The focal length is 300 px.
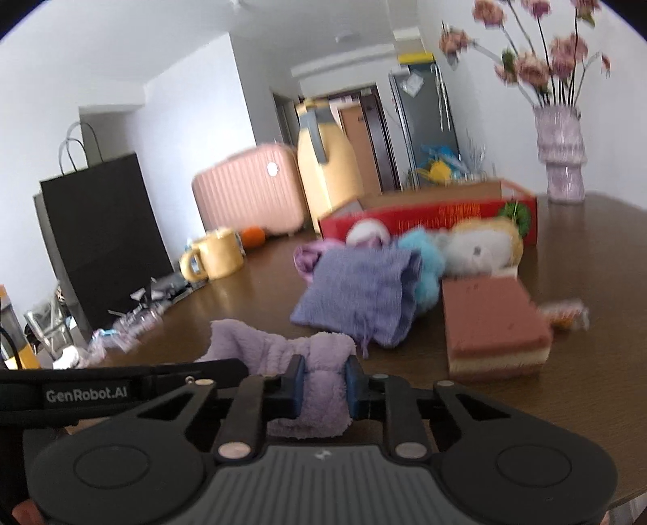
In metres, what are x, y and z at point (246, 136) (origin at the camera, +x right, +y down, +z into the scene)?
(-0.789, -1.551, 2.701)

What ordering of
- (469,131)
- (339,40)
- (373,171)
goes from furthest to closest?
1. (373,171)
2. (339,40)
3. (469,131)

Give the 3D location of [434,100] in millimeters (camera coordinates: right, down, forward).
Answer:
(1157, -1982, 2548)

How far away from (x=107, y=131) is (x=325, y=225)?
4435 mm

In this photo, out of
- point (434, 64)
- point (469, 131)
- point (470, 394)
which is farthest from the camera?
point (434, 64)

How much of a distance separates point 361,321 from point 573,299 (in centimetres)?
21.3

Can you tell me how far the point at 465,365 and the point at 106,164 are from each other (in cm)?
70.8

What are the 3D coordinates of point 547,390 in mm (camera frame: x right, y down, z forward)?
(144, 65, 146)

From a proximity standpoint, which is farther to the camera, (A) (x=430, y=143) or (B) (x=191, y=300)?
(A) (x=430, y=143)

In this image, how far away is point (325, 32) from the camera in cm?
277.4

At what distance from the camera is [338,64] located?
3.748 meters

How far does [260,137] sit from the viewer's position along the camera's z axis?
284.5 centimetres

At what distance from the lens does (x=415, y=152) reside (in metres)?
2.871

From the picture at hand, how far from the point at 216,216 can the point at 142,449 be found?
0.804 m

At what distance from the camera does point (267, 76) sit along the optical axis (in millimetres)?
3058

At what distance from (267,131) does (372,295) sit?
334.5cm

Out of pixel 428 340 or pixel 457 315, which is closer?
pixel 457 315

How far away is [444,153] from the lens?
2410 mm

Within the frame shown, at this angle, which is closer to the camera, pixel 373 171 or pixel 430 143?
pixel 430 143

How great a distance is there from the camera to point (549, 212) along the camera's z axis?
477 millimetres

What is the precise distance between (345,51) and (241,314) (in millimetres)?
4861

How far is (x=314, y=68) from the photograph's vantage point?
380.3 centimetres

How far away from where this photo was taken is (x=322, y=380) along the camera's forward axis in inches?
5.22
